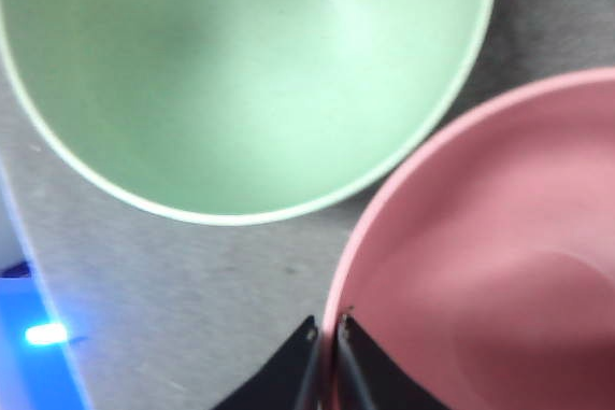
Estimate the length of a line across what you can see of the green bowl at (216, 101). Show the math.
Physical size ≈ 12.3 cm
Edge pixels: (20, 101), (451, 101)
Size in the image = 451 − 20 = 431 px
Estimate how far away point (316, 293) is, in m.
0.212
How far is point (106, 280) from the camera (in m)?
0.219
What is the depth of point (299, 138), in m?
0.199
